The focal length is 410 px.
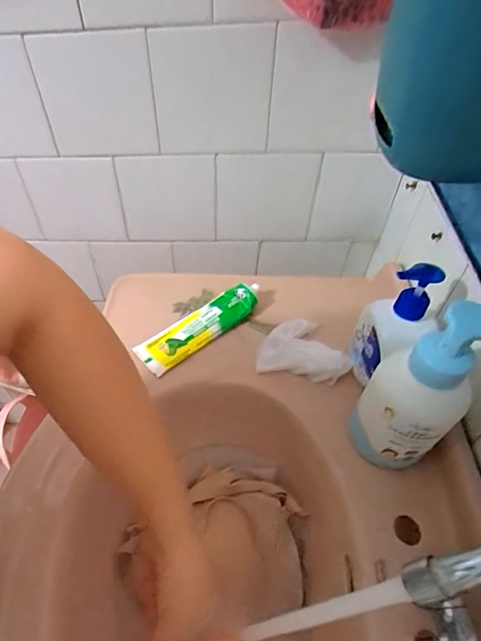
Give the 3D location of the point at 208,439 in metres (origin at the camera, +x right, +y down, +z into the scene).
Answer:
(-0.048, 0.158, 0.521)

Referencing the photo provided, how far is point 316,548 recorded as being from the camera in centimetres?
44.5

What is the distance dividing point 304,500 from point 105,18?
0.591m

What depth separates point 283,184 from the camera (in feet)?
2.123

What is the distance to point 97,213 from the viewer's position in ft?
2.171

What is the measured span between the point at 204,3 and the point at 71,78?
0.179 metres

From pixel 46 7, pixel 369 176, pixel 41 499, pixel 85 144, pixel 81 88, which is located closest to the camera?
pixel 41 499

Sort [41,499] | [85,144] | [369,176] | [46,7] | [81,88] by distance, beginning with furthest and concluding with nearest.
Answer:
[369,176]
[85,144]
[81,88]
[46,7]
[41,499]

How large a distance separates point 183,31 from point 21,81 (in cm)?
21.4

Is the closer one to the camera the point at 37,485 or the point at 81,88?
the point at 37,485

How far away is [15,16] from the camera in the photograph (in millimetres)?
459

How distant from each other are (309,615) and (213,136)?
0.559 meters

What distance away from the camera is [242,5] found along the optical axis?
1.529ft

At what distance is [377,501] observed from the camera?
0.440 metres

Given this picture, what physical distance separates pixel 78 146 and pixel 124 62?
13.0cm

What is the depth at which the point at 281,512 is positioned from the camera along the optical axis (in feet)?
1.567

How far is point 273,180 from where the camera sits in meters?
0.640

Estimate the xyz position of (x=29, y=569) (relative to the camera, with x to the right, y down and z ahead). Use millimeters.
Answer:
(-202, 236, 346)

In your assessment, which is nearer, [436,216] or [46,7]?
[46,7]

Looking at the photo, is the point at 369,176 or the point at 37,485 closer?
the point at 37,485

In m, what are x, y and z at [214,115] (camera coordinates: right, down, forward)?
(-0.044, -0.269, 0.569)

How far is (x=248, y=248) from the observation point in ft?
2.345

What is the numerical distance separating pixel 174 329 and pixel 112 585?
0.307 m
